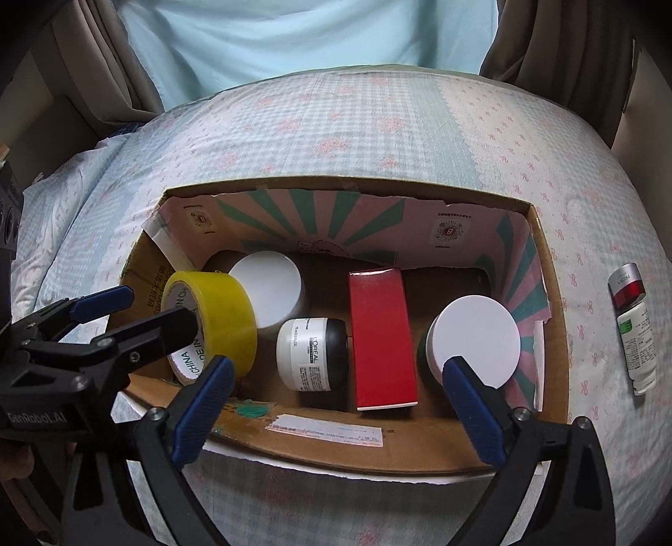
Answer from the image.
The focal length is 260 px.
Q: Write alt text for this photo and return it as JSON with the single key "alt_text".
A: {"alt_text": "An open cardboard box holding several household items sits on a patterned bedspread, with black robotic gripper arms in the foreground."}
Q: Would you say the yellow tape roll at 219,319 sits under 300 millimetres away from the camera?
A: Yes
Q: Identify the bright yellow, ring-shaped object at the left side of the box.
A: It is a roll of yellow adhesive tape.
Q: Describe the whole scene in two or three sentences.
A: An open cardboard box sits on a bed with a pale, patterned cover, and it holds a roll of tape, a red carton and some containers with white lids or labels. Black gripper parts with blue pads reach in from the bottom and left, and a small bottle with a red and silver cap lies outside the box on the right. Curtains and a light blue cloth hang in the background.
